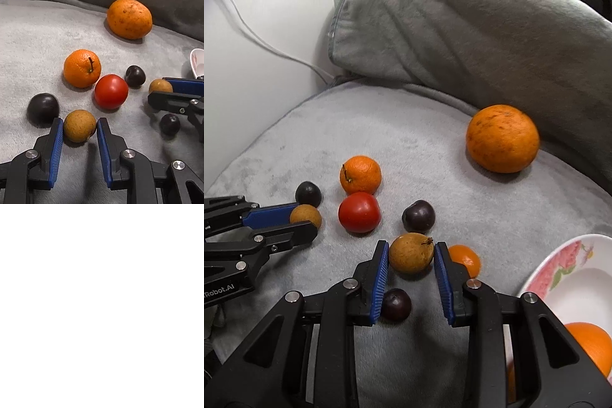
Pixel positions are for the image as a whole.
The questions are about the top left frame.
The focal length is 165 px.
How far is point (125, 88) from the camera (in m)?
0.146
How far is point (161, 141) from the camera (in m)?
0.139
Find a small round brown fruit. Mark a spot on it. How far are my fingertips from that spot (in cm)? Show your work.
Where the fingertips would meet: at (79, 122), depth: about 13.1 cm
Small round brown fruit: at (79, 126), depth: about 11.5 cm
Forward = object depth - fingertip depth = 11.5 - 13.1 = -1.6 cm
Right of the fingertips: about 0.0 cm
Down from the fingertips: about -0.2 cm
Total distance = sqrt(forward^2 + right^2 + down^2) = sqrt((-1.6)^2 + 0.0^2 + (-0.2)^2) = 1.6 cm
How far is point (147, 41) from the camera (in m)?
0.255
